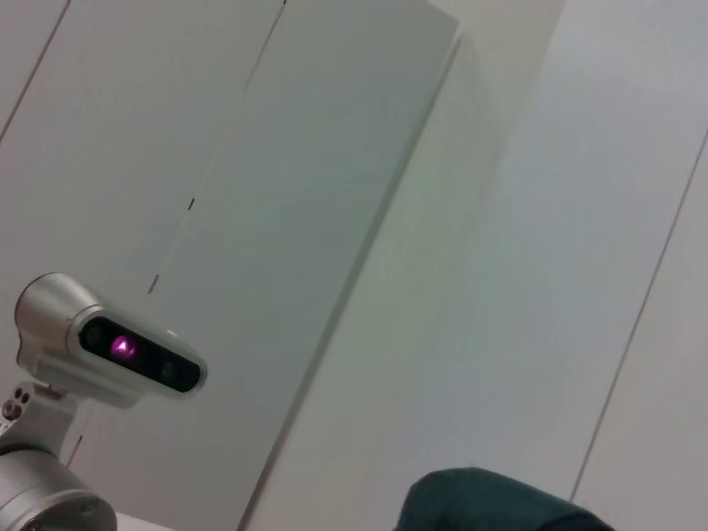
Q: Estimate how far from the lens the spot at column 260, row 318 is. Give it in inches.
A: Close to 44.0 inches.
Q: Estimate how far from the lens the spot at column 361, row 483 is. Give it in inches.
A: Close to 35.5 inches.
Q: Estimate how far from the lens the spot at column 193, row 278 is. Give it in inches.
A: Close to 42.8 inches.
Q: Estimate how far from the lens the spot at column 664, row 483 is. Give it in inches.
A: Close to 21.2 inches.
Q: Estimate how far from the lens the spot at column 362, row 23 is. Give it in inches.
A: Close to 45.0 inches.
